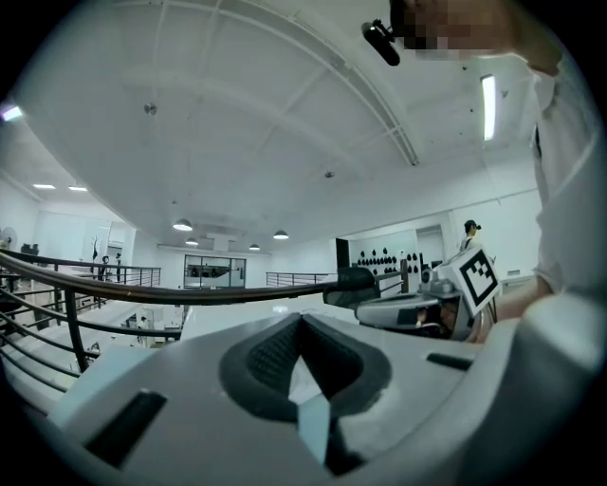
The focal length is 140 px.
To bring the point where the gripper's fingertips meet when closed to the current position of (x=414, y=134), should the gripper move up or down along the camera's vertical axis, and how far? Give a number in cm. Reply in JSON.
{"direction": "up", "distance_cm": 205.9}

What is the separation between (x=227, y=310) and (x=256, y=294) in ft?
1.409

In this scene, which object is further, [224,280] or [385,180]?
[224,280]

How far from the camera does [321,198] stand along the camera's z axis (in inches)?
191.48

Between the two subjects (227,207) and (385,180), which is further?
(227,207)

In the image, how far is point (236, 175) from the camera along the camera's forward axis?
341.4 cm

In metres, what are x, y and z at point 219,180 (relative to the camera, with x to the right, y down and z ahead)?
(-2.366, -1.746, 3.502)

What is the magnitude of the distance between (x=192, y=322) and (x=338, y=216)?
4.483 metres

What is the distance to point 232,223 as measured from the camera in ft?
18.987

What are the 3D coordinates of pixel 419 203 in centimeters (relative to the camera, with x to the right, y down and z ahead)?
(268.4, -90.8, 271.9)

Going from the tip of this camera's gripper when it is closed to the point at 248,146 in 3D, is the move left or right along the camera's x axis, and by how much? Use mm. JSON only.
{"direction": "left", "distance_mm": 1164}

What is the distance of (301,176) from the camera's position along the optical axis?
3652 mm

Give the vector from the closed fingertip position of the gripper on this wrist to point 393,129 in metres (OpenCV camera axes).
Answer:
(1.529, -2.004, 1.726)

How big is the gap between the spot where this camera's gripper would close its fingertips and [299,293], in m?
0.910

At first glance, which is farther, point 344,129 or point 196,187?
point 196,187

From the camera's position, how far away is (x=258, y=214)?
547.7 centimetres

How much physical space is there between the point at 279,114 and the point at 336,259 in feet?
14.538

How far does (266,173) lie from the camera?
347.2 cm

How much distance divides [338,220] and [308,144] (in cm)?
243.1

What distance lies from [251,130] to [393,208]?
3594mm

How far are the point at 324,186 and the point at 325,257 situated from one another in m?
2.518

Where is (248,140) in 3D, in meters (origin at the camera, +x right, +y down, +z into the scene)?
(-1.132, -2.075, 2.442)

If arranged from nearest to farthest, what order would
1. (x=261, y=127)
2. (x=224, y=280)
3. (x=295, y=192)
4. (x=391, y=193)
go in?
(x=261, y=127), (x=391, y=193), (x=295, y=192), (x=224, y=280)

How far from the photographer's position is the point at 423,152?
2.243 m

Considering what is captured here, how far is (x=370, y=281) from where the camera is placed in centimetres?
104.7

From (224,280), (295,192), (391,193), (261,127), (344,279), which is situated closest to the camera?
(344,279)

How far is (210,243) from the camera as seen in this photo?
618.0 cm
